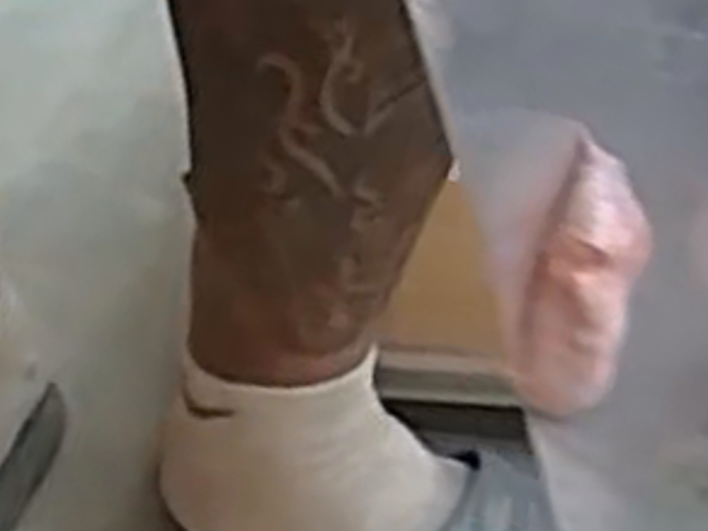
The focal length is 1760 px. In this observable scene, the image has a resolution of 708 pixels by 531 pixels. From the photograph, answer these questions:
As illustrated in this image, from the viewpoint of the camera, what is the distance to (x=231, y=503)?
69.3 centimetres

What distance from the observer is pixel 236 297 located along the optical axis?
648 mm

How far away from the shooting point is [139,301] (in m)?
0.942

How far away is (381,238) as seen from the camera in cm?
63.8

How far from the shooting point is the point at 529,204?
311mm

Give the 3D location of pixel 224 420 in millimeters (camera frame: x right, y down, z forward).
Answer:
(-49, 59, 697)

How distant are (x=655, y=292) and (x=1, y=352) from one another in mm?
498

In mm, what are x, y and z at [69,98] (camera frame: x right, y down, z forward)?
(-154, -93, 995)

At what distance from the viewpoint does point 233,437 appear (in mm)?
689

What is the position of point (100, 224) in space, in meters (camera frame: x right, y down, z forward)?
(-0.132, -0.023, 0.963)

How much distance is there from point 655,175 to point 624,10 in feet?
0.100

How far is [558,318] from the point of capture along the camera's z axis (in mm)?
304

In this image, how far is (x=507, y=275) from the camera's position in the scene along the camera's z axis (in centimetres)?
31.2

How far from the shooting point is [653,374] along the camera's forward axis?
310 millimetres

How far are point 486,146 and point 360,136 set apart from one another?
0.964 feet
